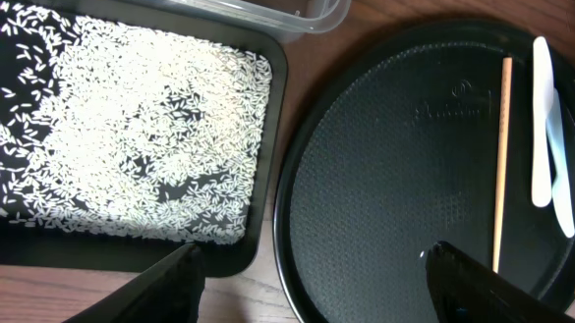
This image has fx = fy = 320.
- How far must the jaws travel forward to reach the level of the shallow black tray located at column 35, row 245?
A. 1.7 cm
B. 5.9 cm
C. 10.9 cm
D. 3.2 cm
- C
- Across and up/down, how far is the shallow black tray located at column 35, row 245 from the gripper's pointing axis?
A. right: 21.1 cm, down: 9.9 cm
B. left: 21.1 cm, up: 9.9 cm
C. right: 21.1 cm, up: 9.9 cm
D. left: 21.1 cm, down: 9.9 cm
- D
